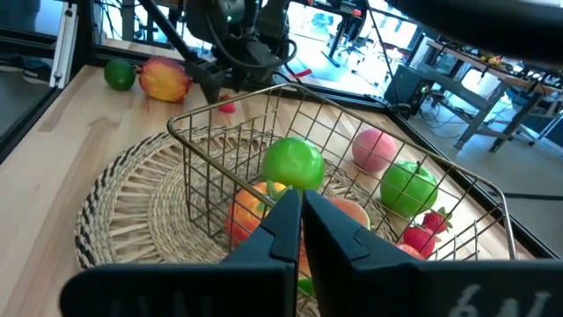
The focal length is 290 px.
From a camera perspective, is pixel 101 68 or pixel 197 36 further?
pixel 101 68

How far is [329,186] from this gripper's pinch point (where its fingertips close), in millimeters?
343

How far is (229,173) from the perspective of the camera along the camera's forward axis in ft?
0.67

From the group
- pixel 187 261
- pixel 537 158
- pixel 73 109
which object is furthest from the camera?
pixel 537 158

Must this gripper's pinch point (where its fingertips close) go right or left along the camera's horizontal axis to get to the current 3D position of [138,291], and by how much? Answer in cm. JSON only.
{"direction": "left", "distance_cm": 2.8}

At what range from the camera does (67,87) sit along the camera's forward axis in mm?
479

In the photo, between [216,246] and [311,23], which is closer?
[216,246]

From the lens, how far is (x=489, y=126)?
3.44m

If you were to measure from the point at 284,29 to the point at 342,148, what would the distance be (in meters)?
0.27

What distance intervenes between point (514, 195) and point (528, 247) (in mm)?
2842

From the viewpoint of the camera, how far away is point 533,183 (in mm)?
2992

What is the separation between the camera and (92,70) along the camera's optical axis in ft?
1.82

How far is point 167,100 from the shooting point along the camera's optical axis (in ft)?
1.71

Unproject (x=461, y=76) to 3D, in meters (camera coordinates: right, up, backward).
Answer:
(2.268, 1.027, -3.581)

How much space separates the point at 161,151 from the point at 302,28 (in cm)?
439.1

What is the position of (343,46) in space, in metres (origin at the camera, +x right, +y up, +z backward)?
(1.038, 1.834, -4.716)

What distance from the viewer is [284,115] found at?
0.63 m

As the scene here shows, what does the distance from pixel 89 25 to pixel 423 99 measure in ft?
12.50

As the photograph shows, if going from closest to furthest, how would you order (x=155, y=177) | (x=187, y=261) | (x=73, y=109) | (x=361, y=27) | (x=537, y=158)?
1. (x=187, y=261)
2. (x=155, y=177)
3. (x=73, y=109)
4. (x=537, y=158)
5. (x=361, y=27)

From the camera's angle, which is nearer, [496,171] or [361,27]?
[496,171]

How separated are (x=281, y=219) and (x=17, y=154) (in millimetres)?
399

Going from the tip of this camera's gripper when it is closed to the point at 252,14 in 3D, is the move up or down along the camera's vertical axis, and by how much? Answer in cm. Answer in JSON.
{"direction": "up", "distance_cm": 23.7}

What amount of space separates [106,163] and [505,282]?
16.12 inches

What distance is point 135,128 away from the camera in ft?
1.44

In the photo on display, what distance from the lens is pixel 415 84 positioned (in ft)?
11.54

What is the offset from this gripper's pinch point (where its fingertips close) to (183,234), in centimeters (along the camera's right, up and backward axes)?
(-11.2, -6.2, -19.5)

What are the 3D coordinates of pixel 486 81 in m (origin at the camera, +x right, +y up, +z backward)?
(2.417, 0.901, -3.355)
